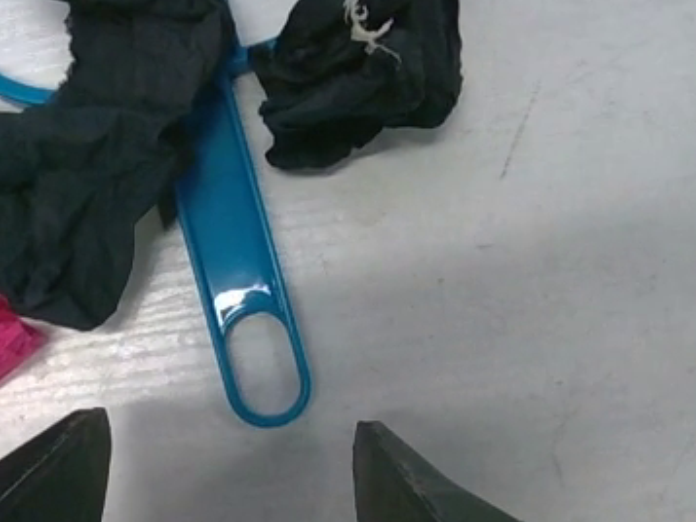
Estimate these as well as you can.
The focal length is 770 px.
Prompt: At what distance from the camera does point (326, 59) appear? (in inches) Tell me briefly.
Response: The camera sees point (326, 59) at a depth of 5.6 inches.

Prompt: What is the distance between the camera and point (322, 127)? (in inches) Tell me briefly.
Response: From where the picture was taken, point (322, 127) is about 6.1 inches away.

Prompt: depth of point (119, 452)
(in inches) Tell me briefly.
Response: Looking through the camera, point (119, 452) is about 6.3 inches away.

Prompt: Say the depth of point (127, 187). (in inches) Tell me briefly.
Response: The distance from the camera to point (127, 187) is 5.9 inches.

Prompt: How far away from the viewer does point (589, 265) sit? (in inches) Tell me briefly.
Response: In camera coordinates, point (589, 265) has a depth of 6.9 inches.

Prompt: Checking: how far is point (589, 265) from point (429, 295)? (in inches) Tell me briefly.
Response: Measured point to point, point (589, 265) and point (429, 295) are 1.4 inches apart.

